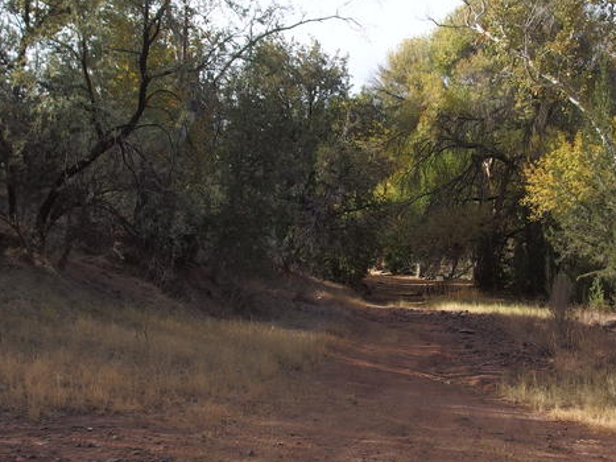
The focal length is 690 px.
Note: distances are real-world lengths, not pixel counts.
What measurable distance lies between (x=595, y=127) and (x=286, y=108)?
32.6 ft

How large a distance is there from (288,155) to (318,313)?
4816 mm

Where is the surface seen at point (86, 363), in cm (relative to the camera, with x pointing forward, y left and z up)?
(1025, 320, -194)

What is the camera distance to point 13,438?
722 cm

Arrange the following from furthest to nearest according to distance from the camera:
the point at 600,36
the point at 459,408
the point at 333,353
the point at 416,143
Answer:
the point at 416,143
the point at 600,36
the point at 333,353
the point at 459,408

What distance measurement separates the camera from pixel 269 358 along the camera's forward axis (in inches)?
503

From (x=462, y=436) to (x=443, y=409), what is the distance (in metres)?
1.70

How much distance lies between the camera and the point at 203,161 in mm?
18905

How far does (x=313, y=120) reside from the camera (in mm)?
22907

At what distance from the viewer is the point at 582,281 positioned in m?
23.4

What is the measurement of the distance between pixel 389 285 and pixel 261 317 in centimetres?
2089

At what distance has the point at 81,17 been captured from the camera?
47.6 feet

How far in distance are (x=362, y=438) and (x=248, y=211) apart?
11440mm

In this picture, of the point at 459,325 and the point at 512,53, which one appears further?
the point at 512,53

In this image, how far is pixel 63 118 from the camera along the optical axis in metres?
14.5

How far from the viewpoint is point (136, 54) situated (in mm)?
17312

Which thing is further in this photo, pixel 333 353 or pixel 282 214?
pixel 282 214

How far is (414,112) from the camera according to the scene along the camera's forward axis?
1239 inches

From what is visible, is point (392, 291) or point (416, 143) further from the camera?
point (392, 291)

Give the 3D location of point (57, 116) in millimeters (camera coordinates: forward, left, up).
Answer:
(14530, 4988, 2262)

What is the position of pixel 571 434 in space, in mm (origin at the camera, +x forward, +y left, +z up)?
(9174, -3656, -2823)

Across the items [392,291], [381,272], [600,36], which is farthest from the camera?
[381,272]

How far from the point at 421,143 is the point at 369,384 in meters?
19.5
